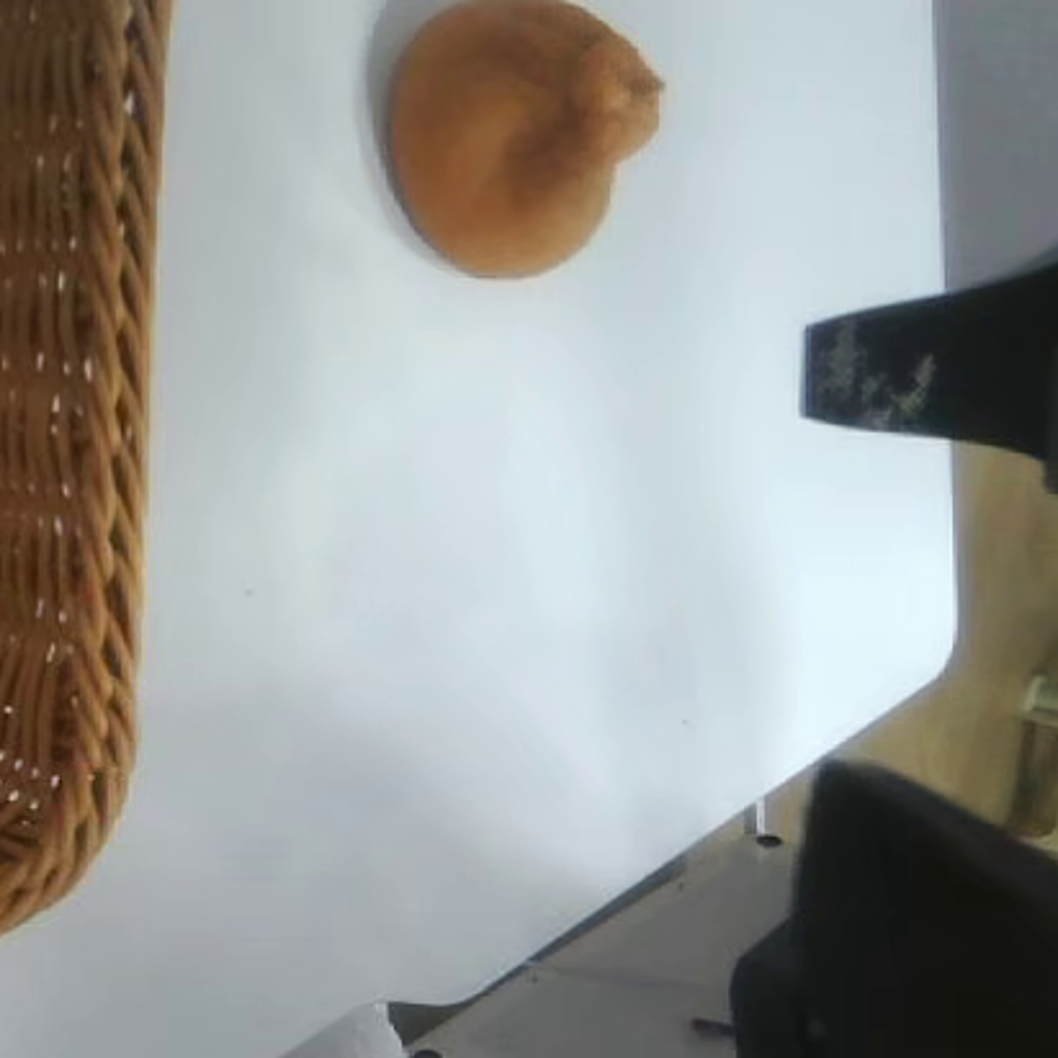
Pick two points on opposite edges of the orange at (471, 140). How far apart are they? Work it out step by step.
True size ≈ 8.7 cm
Opposite edges: (374, 140), (652, 140)
Size in the image = 652 − 374 = 278 px
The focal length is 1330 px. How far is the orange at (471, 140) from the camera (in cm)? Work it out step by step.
Distance from the camera = focal length × true size ÷ size in the image = 1330 × 8.7 ÷ 278 = 41.6 cm
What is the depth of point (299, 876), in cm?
43.2
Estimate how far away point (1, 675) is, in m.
0.273
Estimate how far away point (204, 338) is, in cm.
38.5
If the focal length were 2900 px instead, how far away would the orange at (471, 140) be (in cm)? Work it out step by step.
Distance from the camera = focal length × true size ÷ size in the image = 2900 × 8.7 ÷ 278 = 90.8 cm
